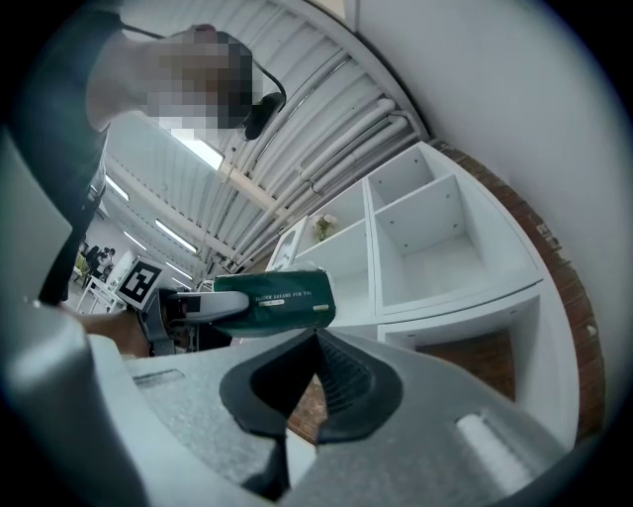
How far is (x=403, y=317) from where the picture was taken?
232 millimetres

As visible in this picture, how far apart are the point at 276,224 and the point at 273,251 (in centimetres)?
65.9

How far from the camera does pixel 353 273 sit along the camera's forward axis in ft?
2.462

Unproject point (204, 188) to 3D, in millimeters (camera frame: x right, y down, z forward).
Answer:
(-2036, -1156, 2190)

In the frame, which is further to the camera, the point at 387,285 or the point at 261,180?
the point at 261,180

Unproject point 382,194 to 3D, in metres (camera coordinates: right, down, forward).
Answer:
(0.342, -0.308, 0.724)

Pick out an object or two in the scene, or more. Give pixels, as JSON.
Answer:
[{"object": "pack", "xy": [281, 301]}]

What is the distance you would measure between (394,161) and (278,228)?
1807 millimetres

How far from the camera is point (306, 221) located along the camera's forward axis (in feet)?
3.108

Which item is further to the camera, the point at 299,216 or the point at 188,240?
the point at 188,240

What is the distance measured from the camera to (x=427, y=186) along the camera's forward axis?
1.163ft

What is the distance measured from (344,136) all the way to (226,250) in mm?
3701

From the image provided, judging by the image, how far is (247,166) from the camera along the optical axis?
1843 mm

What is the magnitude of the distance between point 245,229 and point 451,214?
3.219 m

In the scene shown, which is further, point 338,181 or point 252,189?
point 252,189

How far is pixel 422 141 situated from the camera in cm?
96.7

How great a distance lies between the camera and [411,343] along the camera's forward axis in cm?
29.8

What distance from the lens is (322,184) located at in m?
1.451
